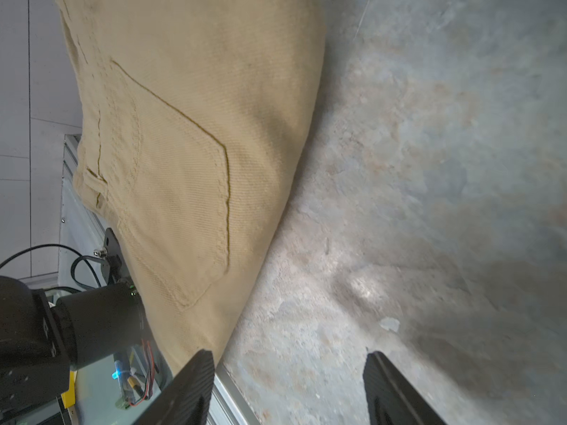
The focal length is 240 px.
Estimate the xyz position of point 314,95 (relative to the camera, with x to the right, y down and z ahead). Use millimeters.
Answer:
(14, -51, 111)

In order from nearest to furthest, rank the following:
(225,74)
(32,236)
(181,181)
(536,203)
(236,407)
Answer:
(536,203) → (225,74) → (181,181) → (236,407) → (32,236)

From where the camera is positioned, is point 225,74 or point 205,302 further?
point 205,302

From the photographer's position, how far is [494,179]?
9.0 centimetres

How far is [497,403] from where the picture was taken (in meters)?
0.093

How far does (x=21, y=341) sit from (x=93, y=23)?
0.223 meters

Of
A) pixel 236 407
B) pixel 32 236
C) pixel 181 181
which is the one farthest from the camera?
pixel 32 236

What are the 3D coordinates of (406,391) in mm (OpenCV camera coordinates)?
(36, 49, 67)

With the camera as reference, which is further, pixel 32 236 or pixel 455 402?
pixel 32 236

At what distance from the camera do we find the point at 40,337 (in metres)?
0.190

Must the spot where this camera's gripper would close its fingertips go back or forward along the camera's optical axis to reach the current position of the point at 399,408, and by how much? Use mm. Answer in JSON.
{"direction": "back", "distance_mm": 30}

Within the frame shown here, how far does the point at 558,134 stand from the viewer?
0.079 metres

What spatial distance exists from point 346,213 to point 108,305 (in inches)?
9.42

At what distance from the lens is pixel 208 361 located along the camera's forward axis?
87mm

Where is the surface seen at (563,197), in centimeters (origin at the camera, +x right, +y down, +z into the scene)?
(9.7, -0.5, 7.9)

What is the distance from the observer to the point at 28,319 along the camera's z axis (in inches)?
7.57

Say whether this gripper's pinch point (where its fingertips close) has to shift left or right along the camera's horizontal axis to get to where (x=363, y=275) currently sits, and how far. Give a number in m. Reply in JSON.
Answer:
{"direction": "right", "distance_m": 0.039}

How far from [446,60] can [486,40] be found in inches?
0.51

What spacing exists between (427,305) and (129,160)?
23.4cm

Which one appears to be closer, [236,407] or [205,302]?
[205,302]

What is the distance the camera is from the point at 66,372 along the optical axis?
20.1 centimetres

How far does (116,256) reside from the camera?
289mm

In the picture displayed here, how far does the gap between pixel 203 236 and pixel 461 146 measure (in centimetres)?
14.2

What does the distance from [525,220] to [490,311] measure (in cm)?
3.6

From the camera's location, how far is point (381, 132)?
11.5cm

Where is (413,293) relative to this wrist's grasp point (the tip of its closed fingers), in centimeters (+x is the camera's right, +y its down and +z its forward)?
(5.8, -1.6, 1.7)

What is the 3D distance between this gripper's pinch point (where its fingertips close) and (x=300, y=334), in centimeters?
6.4
